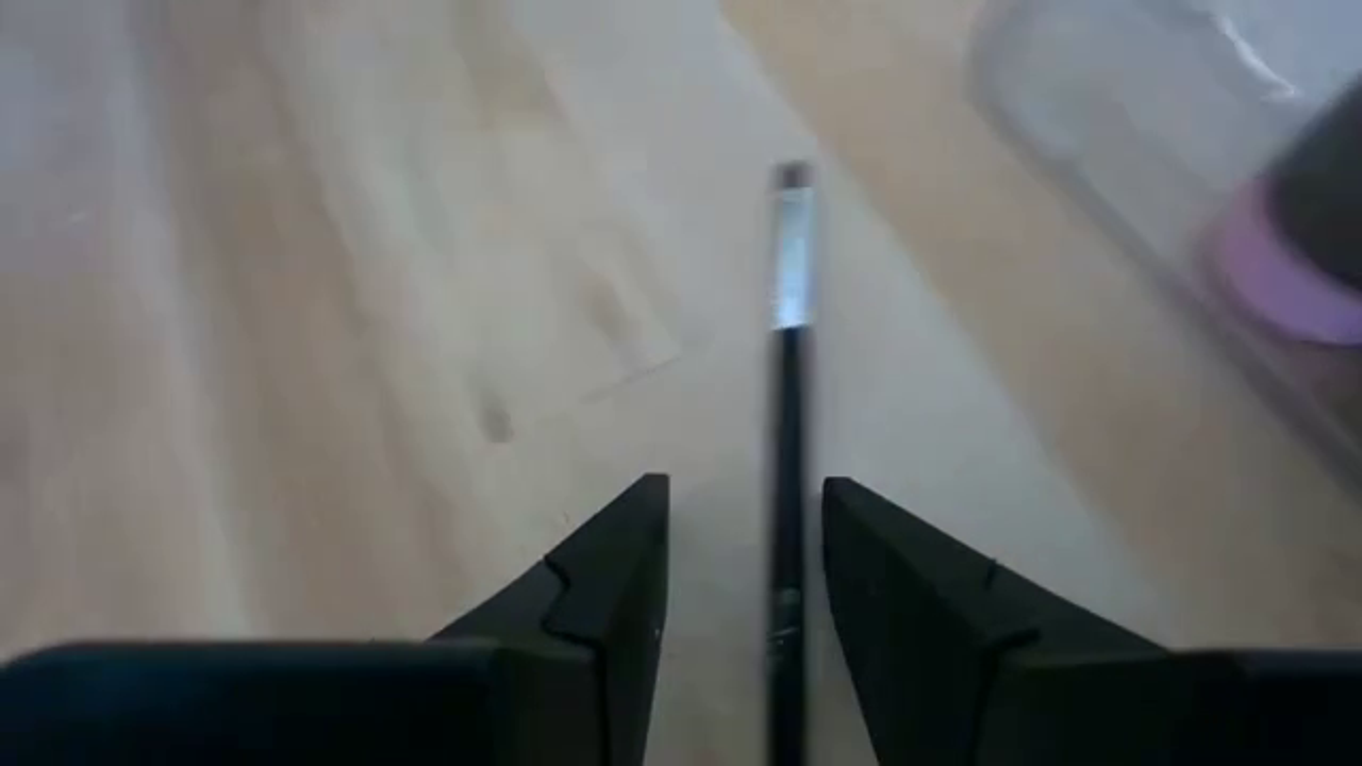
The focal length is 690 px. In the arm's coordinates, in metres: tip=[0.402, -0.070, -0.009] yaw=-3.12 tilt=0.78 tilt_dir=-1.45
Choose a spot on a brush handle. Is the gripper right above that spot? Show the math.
Brush handle: pixel (788, 405)
Spot straight below the gripper: (749, 509)
Gap right in the picture ≈ 0.007 m
Gap up in the picture ≈ 0.018 m
Picture right, in the arm's axes = (cos(yaw), sin(yaw)) = (cos(-3.12), sin(-3.12)) = (-1.000, -0.022)
Picture up, in the arm's axes = (-sin(yaw), cos(yaw)) = (0.022, -1.000)
Move = gap right * picture right + gap up * picture up = 0.007 * (-1.000, -0.022) + 0.018 * (0.022, -1.000) = (-0.007, -0.018) m
Target = tip + move = (0.402, -0.070) + (-0.007, -0.018) = (0.395, -0.088) m
Distance to move = sqrt((-0.007)^2 + (-0.018)^2) = 0.019 m
Lined up (within 0.02 m)? 0.019 < 0.02, so yes
